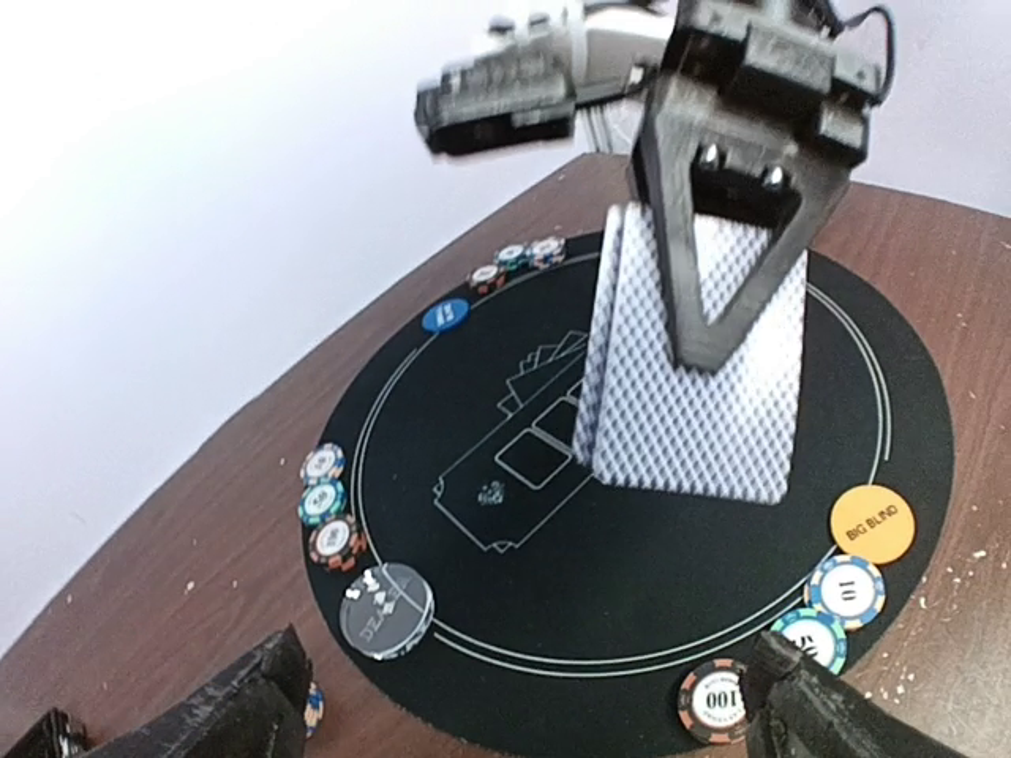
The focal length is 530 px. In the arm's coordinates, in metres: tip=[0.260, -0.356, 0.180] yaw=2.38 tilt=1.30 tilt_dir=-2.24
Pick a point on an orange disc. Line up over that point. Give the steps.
Orange disc: at (872, 517)
Where the gripper would land: below the picture
Error right in the picture ≈ 0.146 m
Error up in the picture ≈ 0.103 m
Picture right, in the arm's axes = (cos(yaw), sin(yaw)) = (cos(2.38), sin(2.38)) = (-0.724, 0.690)
Picture up, in the arm's axes = (-sin(yaw), cos(yaw)) = (-0.690, -0.724)
Move = error right × picture right + error up × picture up = 0.146 × (-0.724, 0.690) + 0.103 × (-0.690, -0.724) = (-0.177, 0.026) m
New position = tip + move = (0.260, -0.356) + (-0.177, 0.026) = (0.083, -0.330) m
Length of the move = √((-0.177)² + 0.026²) = 0.179 m
Lined up before moving (within 0.02 m)? 0.179 ≥ 0.02, so no
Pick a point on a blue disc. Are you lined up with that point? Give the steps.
Blue disc: at (444, 316)
Where the gripper would land: below the picture
Error right in the picture ≈ -0.128 m
Error up in the picture ≈ 0.398 m
Picture right, in the arm's axes = (cos(yaw), sin(yaw)) = (cos(2.38), sin(2.38)) = (-0.724, 0.690)
Picture up, in the arm's axes = (-sin(yaw), cos(yaw)) = (-0.690, -0.724)
Move = error right × picture right + error up × picture up = -0.128 × (-0.724, 0.690) + 0.398 × (-0.690, -0.724) = (-0.182, -0.376) m
New position = tip + move = (0.260, -0.356) + (-0.182, -0.376) = (0.078, -0.732) m
Length of the move = √((-0.182)² + (-0.376)²) = 0.418 m
Lined up (within 0.02 m)? 0.418 ≥ 0.02, so no
